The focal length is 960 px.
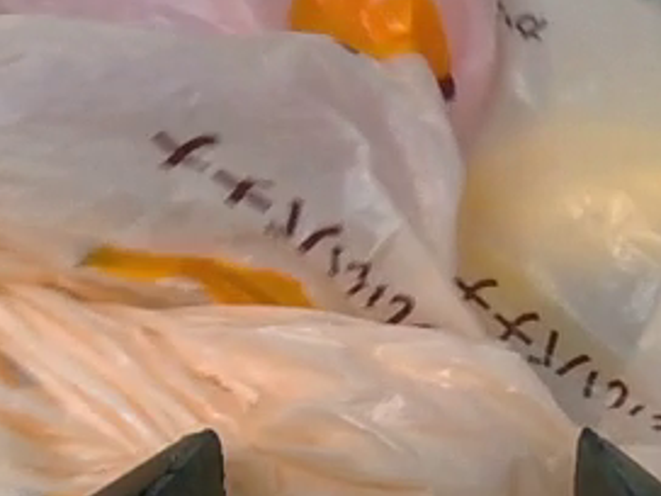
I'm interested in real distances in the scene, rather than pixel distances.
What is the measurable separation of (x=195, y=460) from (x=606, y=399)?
0.361 feet

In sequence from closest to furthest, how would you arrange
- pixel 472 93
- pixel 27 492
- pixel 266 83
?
pixel 27 492 → pixel 266 83 → pixel 472 93

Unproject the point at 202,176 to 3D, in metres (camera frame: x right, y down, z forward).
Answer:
(-0.022, -0.012, 0.173)

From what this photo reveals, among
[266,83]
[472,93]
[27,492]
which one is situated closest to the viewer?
[27,492]

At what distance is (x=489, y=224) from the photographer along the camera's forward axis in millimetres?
218

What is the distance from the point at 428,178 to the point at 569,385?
0.058 metres

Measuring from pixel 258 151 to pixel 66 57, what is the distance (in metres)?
0.035

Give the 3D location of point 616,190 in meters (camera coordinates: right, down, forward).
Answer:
(0.067, -0.013, 0.220)

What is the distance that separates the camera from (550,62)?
0.787ft

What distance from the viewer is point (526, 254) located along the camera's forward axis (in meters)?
0.215

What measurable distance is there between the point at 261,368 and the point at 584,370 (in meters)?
0.085

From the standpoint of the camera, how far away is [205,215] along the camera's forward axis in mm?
172

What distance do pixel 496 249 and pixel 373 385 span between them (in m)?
0.072

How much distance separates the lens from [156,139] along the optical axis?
17.1 cm

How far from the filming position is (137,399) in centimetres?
16.0

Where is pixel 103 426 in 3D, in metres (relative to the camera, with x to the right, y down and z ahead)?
(-0.037, 0.030, 0.160)

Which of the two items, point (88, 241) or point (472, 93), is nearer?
point (88, 241)

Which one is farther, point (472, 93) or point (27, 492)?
point (472, 93)

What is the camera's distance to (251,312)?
16.4cm

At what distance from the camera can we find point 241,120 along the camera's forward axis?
17.7 centimetres

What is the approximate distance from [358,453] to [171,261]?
4.8cm

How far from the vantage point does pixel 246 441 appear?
0.511ft
